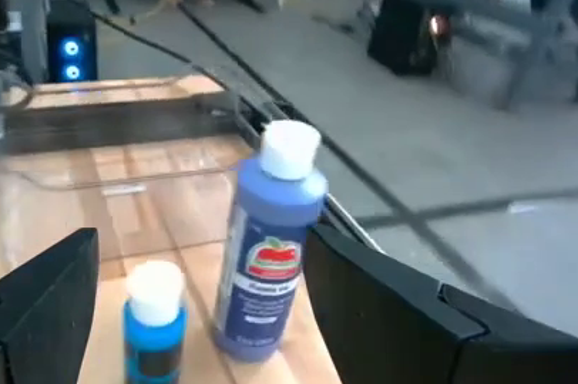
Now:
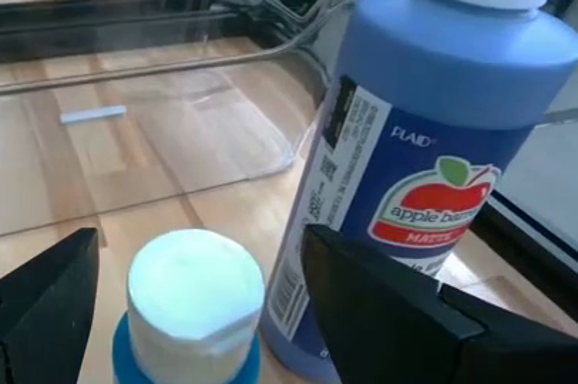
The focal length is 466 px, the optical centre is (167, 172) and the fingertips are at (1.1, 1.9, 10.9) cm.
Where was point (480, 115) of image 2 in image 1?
[280, 221]
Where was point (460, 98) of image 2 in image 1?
[271, 214]
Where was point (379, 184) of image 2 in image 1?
[247, 247]
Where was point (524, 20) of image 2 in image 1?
[298, 184]
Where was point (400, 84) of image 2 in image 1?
[250, 206]
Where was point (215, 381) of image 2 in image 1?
[164, 323]
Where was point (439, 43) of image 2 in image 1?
[262, 192]
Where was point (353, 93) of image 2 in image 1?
[236, 206]
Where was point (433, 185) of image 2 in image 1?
[267, 249]
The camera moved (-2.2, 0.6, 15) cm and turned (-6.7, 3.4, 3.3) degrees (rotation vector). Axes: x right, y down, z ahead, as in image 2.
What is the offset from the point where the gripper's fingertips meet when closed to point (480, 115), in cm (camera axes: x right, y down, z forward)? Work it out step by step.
Same point in image 1: (280, 221)
Lens distortion: small
Without the rotation = (280, 221) rotated by (6.7, -3.4, -3.3) degrees = (252, 160)
Disparity in x = 252 - 480 = -228 px
Pixels from centre = 252 - 167 = 85 px
Depth = (focal length * move right - pixels from centre * move ahead) / disparity = (466 * (-2.2) - 85 * 15) / (-228) = (-1025.2 - 1275) / (-228) = -2300.2 / (-228) = 10.1 cm
Right of the camera = (x - centre x) * depth / focal length = (480 - 167) * 10.1 / 466 = 6.8 cm
Down from the camera = (y - centre y) * depth / focal length = (115 - 172) * 10.1 / 466 = -1.2 cm
From the fingertips = (right, down, depth) - fingertips = (6.8, -1.2, 10.1) - (1.1, 1.9, 10.9) = (5.7, -3.1, -0.8) cm
Between the fingers? no
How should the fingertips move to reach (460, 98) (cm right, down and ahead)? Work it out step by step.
Same point in image 1: (271, 214)
Lens distortion: small
Without the rotation = (271, 214) rotated by (6.7, -3.4, -3.3) degrees = (243, 154)
Disparity in x = 243 - 460 = -217 px
Pixels from centre = 243 - 167 = 76 px
Depth = (focal length * move right - pixels from centre * move ahead) / disparity = (466 * (-2.2) - 76 * 15) / (-217) = (-1025.2 - 1140) / (-217) = -2165.2 / (-217) = 10.0 cm
Right of the camera = (x - centre x) * depth / focal length = (460 - 167) * 10.0 / 466 = 6.3 cm
Down from the camera = (y - centre y) * depth / focal length = (98 - 172) * 10.0 / 466 = -1.6 cm
From the fingertips = (right, down, depth) - fingertips = (6.3, -1.6, 10.0) - (1.1, 1.9, 10.9) = (5.2, -3.5, -0.9) cm
Between the fingers? no
